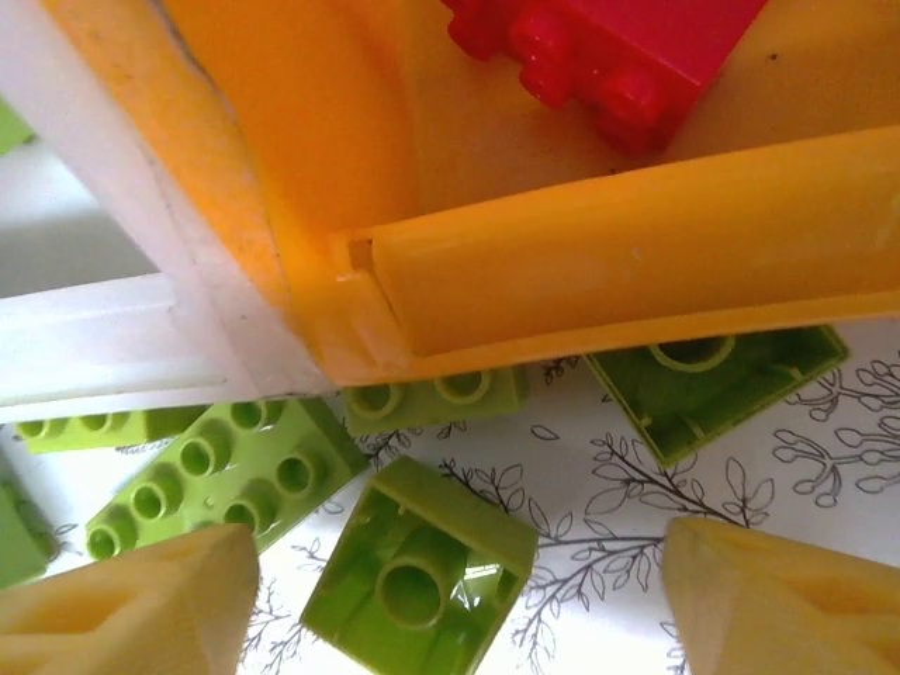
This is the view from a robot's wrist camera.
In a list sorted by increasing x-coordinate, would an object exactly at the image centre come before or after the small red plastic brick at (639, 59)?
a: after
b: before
b: before
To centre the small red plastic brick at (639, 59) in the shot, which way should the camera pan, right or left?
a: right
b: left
a: right
